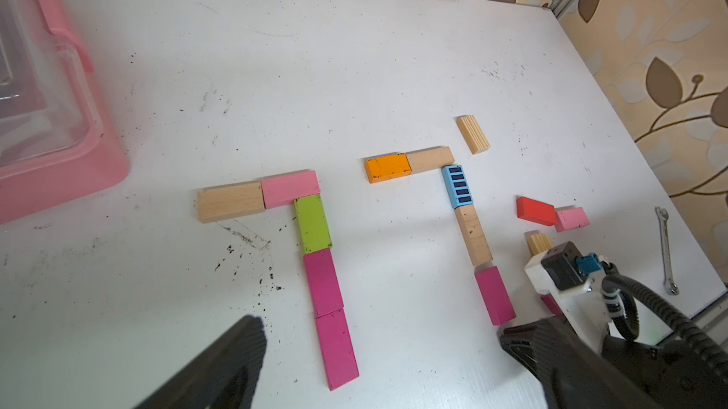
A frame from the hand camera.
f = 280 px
Relative to my fingers, the orange block at x=388, y=167 is on my left.
Of the plain wood block at x=474, y=233 and the ribbed wood block at x=474, y=133, the one with less distance to the fingertips is the plain wood block.
The distance from the fingertips to the pink block at x=572, y=219 is 0.44 metres.
Measured at the fingertips, my distance to the blue striped block at x=457, y=187 is 0.32 metres.
In the gripper's forward direction, the gap from the tips to the red block at x=535, y=210 measures 0.29 metres.
Straight-line range from the fingertips to the wood bar: 0.32 metres.
The z-distance from the camera to the orange block at x=388, y=167 is 0.37 metres.
